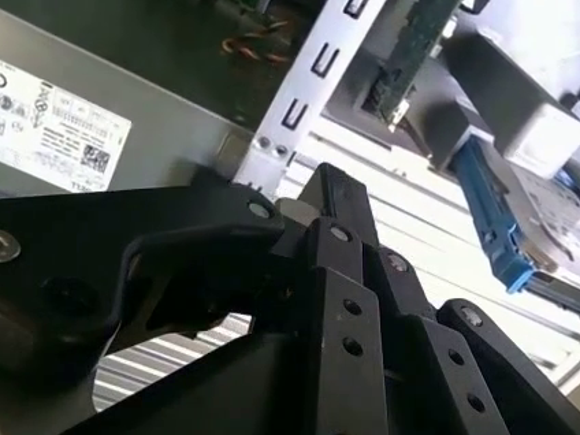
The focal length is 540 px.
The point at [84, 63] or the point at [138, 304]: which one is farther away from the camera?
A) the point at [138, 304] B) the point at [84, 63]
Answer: B
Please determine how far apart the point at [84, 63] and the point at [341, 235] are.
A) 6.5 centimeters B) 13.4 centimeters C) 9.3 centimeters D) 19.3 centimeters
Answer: B
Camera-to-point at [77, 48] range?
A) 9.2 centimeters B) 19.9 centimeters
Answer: B
